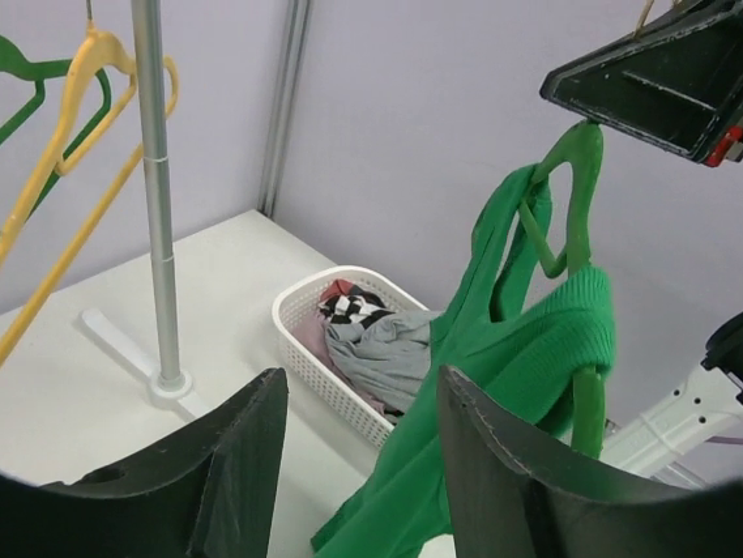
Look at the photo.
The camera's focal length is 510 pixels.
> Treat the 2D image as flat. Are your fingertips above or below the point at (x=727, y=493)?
above
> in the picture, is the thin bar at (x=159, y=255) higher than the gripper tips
yes
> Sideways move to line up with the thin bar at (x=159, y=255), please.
left: 8.1 in
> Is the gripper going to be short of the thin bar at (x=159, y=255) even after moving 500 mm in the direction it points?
no
